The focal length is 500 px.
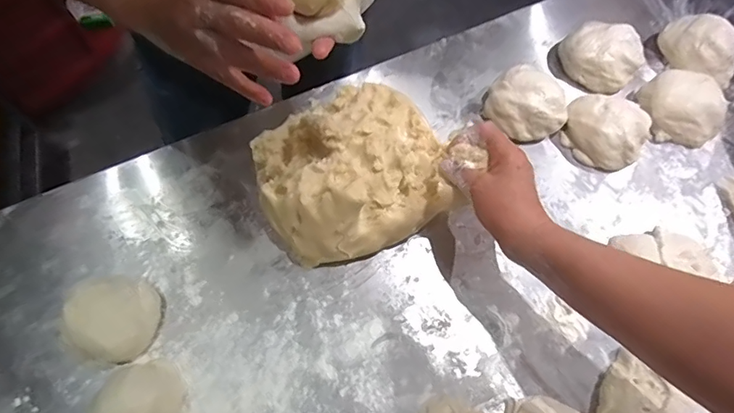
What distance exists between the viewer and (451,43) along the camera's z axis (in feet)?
2.25

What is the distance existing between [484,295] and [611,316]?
0.18m

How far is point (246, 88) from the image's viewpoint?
36.9 centimetres

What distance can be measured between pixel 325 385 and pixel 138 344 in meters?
0.19

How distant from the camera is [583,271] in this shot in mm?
386

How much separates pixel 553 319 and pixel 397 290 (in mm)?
169

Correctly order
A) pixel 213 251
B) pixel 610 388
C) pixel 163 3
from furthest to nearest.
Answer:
pixel 213 251 → pixel 610 388 → pixel 163 3

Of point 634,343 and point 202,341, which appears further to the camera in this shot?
point 202,341

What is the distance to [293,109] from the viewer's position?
63.3 cm

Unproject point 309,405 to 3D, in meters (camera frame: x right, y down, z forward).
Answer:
(-0.058, 0.200, 0.505)

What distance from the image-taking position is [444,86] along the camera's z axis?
0.67 m

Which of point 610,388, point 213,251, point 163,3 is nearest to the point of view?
point 163,3

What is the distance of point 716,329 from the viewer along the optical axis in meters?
0.32

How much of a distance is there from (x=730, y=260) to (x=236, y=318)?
21.81 inches

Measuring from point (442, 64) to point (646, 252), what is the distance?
1.111 ft

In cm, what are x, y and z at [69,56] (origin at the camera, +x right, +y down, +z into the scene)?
(-90.7, -46.0, 153.1)

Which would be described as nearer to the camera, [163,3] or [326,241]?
[163,3]

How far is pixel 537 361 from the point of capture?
1.715ft

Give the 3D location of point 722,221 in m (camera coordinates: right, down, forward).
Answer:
(0.416, 0.017, 0.587)

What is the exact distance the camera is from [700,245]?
1.820 ft

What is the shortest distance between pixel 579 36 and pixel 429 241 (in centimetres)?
33.4

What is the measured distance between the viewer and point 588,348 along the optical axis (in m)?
0.52
